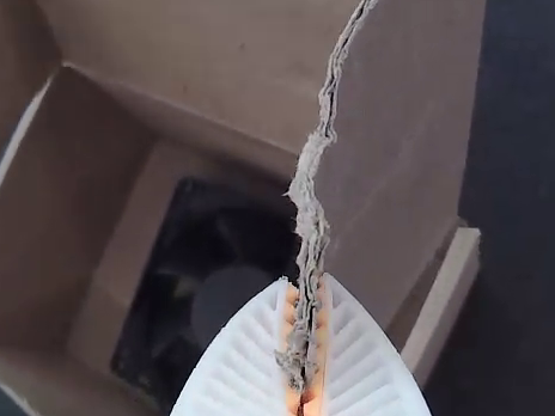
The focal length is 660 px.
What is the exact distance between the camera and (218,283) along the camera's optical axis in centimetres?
26.8

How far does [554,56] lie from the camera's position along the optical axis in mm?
277

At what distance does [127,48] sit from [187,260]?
98mm

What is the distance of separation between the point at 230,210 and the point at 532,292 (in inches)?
5.20

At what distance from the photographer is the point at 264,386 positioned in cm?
11.9

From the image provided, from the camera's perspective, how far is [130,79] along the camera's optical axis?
23.9 centimetres

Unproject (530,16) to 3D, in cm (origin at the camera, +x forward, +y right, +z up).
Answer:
(28.5, 12.1, 9.2)

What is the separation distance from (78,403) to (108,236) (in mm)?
96

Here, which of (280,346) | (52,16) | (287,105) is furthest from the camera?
(52,16)

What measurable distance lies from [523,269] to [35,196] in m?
0.208

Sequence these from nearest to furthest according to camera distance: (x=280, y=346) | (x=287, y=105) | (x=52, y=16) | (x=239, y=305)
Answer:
(x=280, y=346)
(x=287, y=105)
(x=52, y=16)
(x=239, y=305)

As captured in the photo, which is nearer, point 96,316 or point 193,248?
point 193,248

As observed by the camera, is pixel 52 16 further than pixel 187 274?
No

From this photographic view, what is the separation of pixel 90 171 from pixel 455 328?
174 millimetres

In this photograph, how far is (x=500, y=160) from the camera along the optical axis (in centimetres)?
27.4

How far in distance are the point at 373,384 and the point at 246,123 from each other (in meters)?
0.128

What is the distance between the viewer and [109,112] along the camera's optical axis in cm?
28.4

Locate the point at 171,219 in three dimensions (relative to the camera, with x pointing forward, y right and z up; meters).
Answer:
(0.278, -0.045, -0.005)

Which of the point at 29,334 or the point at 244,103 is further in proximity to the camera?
the point at 29,334

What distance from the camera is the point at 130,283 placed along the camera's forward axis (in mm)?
311

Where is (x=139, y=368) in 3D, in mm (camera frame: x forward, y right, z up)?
(271, -60, -69)

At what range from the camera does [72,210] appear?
28.7cm

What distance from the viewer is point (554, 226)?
26.0 centimetres
